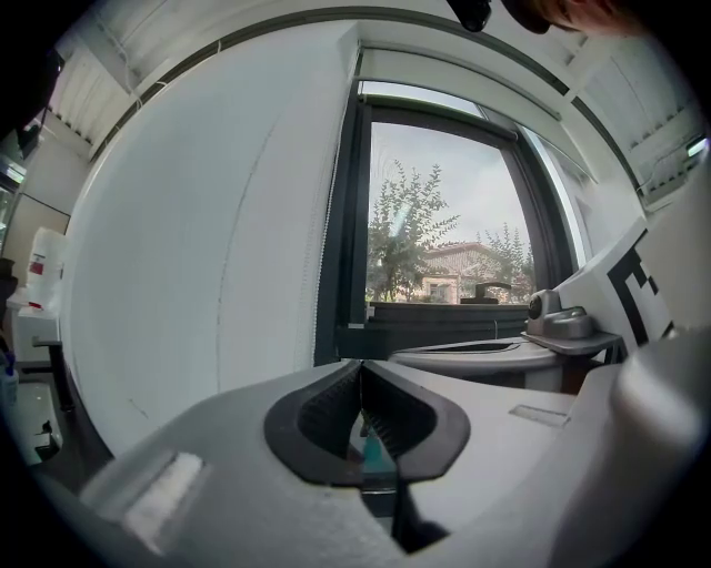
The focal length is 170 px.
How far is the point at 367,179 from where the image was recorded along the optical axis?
384 mm

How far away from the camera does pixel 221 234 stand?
0.080 meters

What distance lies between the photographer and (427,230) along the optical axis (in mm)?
414

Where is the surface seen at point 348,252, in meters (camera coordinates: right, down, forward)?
(-0.018, -0.063, 0.353)

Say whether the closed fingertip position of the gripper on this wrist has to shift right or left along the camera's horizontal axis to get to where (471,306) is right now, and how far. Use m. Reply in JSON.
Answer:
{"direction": "right", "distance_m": 0.258}

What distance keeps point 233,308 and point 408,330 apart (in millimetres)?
310

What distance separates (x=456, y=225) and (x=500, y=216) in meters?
0.210

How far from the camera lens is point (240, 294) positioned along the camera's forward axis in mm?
95

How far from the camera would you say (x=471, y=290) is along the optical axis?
384 mm

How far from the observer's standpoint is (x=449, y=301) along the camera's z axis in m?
0.374

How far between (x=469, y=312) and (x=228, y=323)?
0.418m

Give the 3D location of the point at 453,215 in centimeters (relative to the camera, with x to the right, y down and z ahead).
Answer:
(28.1, -19.1, 42.8)

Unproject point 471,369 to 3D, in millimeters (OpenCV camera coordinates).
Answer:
(59, 46, 71)

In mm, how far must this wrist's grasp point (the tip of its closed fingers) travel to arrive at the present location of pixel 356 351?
234

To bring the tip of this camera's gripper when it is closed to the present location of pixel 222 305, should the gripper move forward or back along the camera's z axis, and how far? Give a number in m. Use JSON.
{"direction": "back", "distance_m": 0.031}

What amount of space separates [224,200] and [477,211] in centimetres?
60.5

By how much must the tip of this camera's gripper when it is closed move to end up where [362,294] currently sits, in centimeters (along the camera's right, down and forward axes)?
(0.4, -2.7, 22.7)

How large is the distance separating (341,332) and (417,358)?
0.830 ft

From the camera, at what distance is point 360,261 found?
0.348m

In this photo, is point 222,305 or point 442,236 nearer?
point 222,305

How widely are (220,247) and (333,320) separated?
0.778 feet

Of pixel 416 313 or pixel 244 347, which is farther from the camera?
pixel 416 313

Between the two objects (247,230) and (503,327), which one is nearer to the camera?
(247,230)

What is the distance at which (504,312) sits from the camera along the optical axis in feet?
1.103

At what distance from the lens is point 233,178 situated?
84mm
